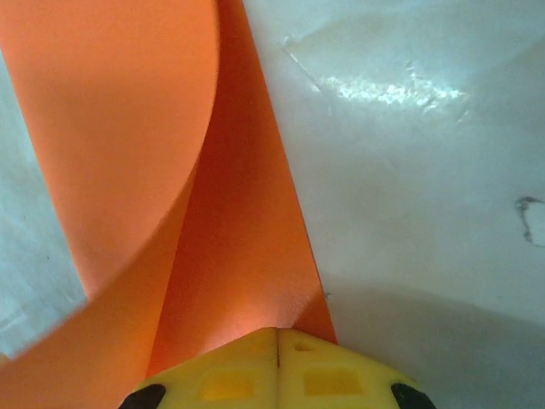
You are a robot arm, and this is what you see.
1. Is it the surface at (x=50, y=118) or the surface at (x=363, y=219) that's closer to the camera?
The surface at (x=363, y=219).
2. what depth is the surface at (x=395, y=198) at
(in centimeters) Roughly is fine.
7 cm.
3. Tell me which of the surface at (x=36, y=304) and the surface at (x=90, y=208) is more distant from the lens.
The surface at (x=36, y=304).
